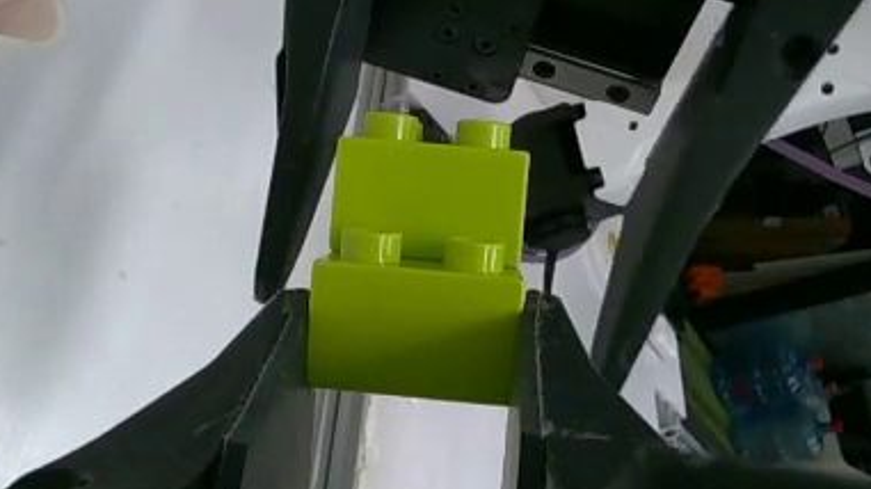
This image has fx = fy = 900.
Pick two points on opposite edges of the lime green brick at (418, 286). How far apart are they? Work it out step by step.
True span ≈ 4.1 cm
Opposite edges: (409, 393), (431, 145)
Apparent span = sqrt((431 - 409)^2 + (393 - 145)^2) = 249 px
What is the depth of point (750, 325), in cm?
455.7
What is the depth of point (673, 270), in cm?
17.9
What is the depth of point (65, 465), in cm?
7.9
